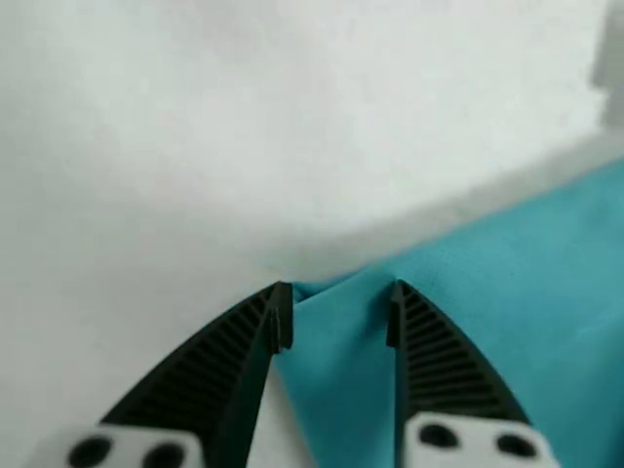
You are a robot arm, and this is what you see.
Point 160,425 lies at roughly 8 centimeters from the camera.
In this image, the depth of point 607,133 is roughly 14 centimeters.
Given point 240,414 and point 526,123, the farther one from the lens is point 526,123.
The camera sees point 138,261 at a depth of 15 centimeters.
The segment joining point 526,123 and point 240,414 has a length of 12 centimeters.
